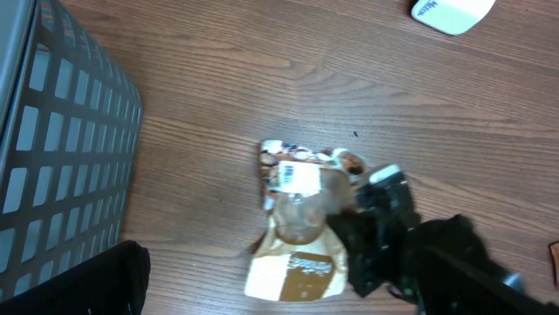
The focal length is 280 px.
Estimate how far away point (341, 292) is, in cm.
41.3
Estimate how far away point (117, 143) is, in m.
0.313
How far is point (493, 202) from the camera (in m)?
0.438
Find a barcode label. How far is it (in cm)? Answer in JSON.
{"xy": [300, 174], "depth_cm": 39.8}
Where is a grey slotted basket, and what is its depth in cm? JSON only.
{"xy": [72, 114], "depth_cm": 21.1}
